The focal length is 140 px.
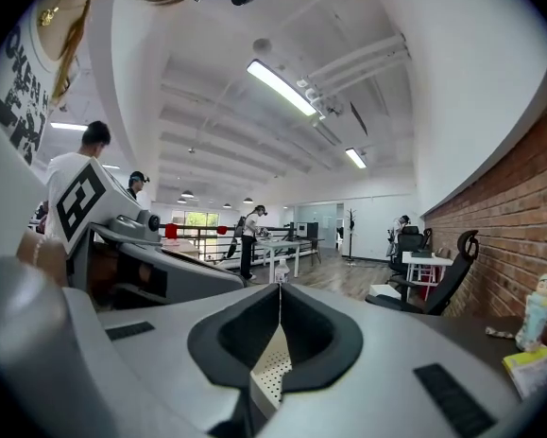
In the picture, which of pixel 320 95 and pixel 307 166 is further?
pixel 307 166

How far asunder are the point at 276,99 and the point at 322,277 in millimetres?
3811

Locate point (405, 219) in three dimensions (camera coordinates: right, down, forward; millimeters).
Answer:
(3366, 54, 2811)

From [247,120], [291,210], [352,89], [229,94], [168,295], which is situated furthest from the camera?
[291,210]

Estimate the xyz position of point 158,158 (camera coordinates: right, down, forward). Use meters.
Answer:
(-4.475, -2.277, 4.416)

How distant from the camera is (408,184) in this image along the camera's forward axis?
3147mm

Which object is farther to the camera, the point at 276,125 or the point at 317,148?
the point at 317,148

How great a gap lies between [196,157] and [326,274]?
578.4cm

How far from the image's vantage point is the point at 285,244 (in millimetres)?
2841

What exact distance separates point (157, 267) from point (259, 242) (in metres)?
2.854

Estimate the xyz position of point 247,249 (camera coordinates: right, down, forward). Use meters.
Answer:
(-0.547, 0.625, 2.894)

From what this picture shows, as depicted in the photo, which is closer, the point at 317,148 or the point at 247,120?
the point at 247,120

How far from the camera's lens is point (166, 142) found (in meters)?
3.728

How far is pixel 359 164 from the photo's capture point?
339.2 cm

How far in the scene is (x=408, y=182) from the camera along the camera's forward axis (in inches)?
123.66

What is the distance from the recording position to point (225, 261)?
353.7 centimetres

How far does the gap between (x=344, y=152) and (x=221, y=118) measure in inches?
144.89

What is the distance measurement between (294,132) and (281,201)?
345.9 cm

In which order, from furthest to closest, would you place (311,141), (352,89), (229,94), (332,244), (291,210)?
(291,210)
(332,244)
(311,141)
(229,94)
(352,89)

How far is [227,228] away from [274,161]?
3426 millimetres

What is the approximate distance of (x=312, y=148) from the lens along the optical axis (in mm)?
3943

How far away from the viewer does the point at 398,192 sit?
340.5cm

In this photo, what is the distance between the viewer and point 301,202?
6.038m
